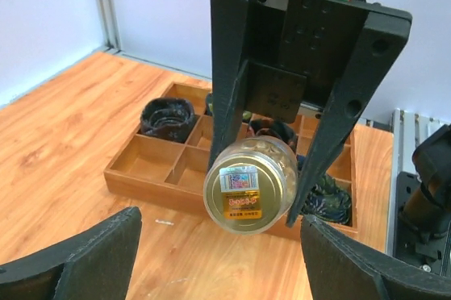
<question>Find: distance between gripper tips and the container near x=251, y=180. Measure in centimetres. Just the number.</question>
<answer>2.3</answer>
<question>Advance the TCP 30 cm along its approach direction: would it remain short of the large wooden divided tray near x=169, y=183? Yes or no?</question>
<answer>No.</answer>
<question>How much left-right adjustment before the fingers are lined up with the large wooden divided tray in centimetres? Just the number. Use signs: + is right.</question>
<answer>-7.4</answer>
